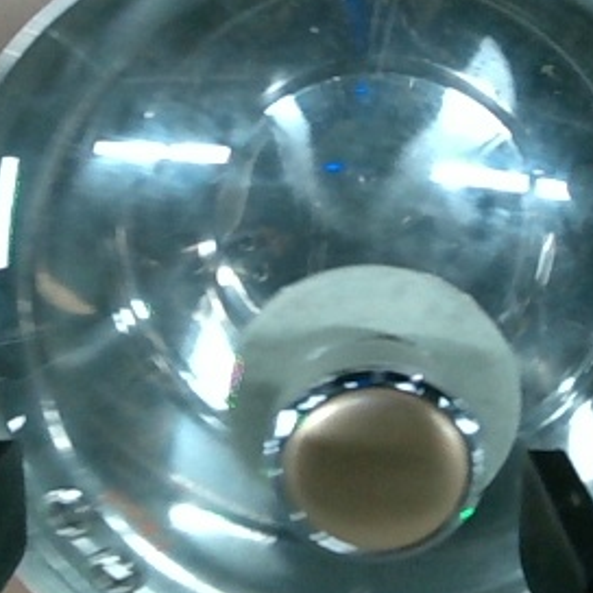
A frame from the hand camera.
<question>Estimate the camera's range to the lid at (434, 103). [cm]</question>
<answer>approx. 29.9 centimetres</answer>
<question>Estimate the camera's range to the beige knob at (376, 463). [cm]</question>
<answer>approx. 16.4 centimetres</answer>
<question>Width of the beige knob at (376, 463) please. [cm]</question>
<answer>approx. 3.6 centimetres</answer>
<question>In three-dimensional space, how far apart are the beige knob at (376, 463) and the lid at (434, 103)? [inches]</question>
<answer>approx. 6.3 inches</answer>
